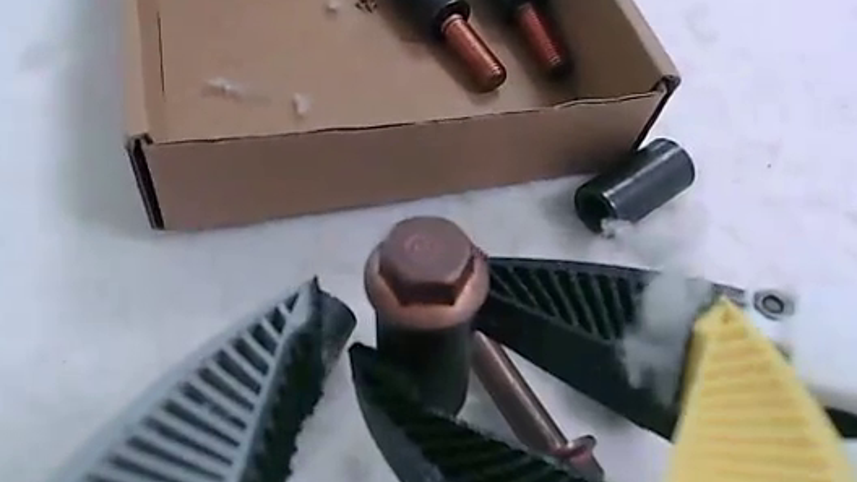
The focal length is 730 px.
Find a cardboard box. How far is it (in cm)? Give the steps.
Position in the image: (380, 174)
Edges: (126, 34), (632, 0)
Apparent size = √((632 − 126)² + (34 − 0)²) = 507 px
Physical size ≈ 15.5 cm
Distance = focal length × physical size / apparent size = 730 × 15.5 / 507 = 22.3 cm
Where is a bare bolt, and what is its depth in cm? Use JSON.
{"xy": [526, 401], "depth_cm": 18.1}
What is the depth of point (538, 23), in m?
0.262
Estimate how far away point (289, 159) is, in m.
0.203
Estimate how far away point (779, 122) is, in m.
0.252
